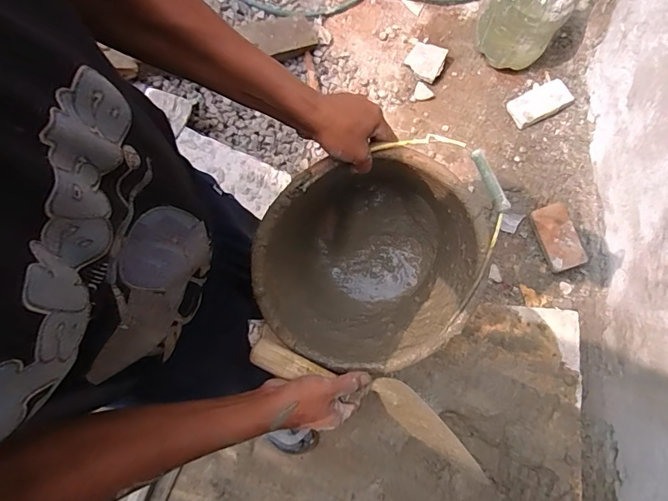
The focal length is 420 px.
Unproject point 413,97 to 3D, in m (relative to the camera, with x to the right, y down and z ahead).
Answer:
(0.273, -0.522, 1.415)

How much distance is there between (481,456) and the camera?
1.054 m

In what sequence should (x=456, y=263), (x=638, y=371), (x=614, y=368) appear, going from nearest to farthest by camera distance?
(x=456, y=263)
(x=638, y=371)
(x=614, y=368)

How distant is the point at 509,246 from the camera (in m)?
1.270

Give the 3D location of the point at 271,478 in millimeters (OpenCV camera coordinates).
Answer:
(-163, 614, 1158)

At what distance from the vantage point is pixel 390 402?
1.665 ft

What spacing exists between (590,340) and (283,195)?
105.4 cm

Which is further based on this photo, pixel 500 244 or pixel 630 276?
pixel 500 244

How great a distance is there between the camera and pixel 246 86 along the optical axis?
0.399 meters

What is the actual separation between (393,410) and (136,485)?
0.911 ft

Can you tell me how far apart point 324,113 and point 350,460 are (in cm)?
105.1

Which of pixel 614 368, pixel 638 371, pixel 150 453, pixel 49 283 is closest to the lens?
pixel 49 283

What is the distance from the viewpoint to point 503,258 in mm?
1270

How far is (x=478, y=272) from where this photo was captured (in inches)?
19.56

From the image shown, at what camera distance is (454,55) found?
1406 millimetres

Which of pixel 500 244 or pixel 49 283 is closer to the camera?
pixel 49 283

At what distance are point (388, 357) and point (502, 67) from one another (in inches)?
46.52

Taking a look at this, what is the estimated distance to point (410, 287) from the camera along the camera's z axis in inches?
26.09

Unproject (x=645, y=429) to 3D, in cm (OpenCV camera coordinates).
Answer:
(71.1, 40.8, 89.1)

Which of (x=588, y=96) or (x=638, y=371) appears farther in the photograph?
(x=588, y=96)

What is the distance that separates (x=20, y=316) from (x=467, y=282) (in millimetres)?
431

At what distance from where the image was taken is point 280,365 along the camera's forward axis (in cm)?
51.4

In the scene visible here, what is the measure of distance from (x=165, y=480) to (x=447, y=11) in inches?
66.55
